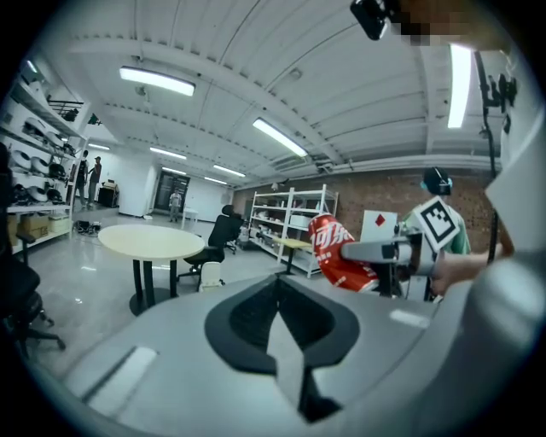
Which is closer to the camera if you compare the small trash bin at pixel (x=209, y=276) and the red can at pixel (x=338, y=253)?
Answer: the red can
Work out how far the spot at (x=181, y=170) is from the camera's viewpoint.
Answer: 459 centimeters
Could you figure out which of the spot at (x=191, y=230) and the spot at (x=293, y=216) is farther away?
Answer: the spot at (x=191, y=230)
